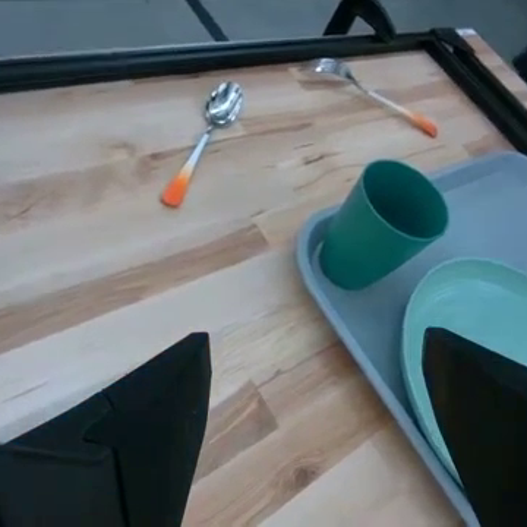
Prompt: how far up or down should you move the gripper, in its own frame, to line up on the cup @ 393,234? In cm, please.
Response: down by 4 centimeters

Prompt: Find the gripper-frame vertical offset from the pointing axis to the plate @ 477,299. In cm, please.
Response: down by 13 centimeters

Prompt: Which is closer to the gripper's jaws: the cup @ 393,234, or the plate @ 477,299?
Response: the cup

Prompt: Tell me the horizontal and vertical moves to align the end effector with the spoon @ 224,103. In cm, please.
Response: left by 6 centimeters, up by 5 centimeters

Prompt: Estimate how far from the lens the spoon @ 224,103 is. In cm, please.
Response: 48 centimeters

